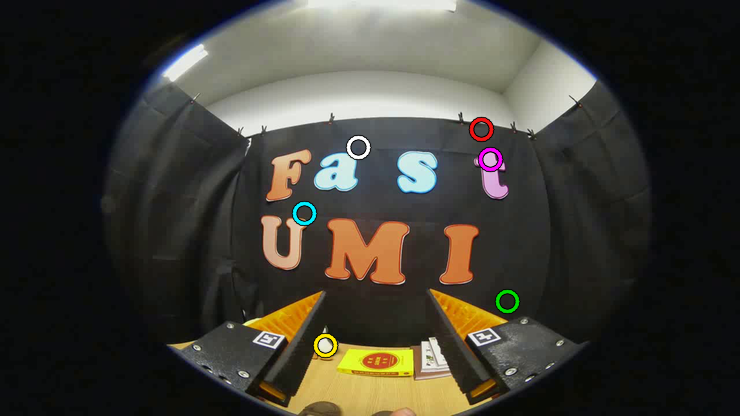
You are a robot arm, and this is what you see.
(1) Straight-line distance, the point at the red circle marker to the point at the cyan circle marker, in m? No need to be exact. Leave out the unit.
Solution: 1.14
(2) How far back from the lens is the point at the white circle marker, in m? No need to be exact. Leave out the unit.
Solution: 0.96
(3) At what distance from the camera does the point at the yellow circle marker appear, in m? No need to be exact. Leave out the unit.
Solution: 0.55
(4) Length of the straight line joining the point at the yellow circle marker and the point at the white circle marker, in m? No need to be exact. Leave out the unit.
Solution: 1.08
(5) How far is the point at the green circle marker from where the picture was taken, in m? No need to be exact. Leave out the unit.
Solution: 0.68
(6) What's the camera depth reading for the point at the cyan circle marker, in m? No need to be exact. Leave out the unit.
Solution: 0.94
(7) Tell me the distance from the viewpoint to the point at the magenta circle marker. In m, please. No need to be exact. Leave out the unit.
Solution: 0.82
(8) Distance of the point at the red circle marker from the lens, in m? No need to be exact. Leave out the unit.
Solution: 0.87
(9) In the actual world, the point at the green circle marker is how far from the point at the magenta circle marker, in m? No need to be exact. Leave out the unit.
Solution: 0.85
